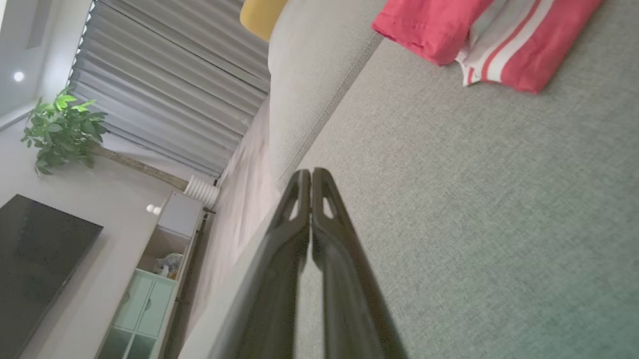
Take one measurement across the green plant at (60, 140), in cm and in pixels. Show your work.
True span ≈ 74.7 cm
Opposite edges: (48, 174), (76, 100)
Apparent span = √((76 − 48)² + (174 − 100)²) = 79 px
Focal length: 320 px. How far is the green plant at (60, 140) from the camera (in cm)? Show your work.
Depth = focal length × true span ÷ apparent span = 320 × 74.7 ÷ 79 = 302.6 cm
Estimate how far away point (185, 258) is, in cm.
261.0
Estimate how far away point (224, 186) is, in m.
3.431
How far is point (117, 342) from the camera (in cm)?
190.6
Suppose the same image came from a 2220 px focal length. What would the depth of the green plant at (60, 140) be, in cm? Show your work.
Depth = focal length × true span ÷ apparent span = 2220 × 74.7 ÷ 79 = 2099.2 cm
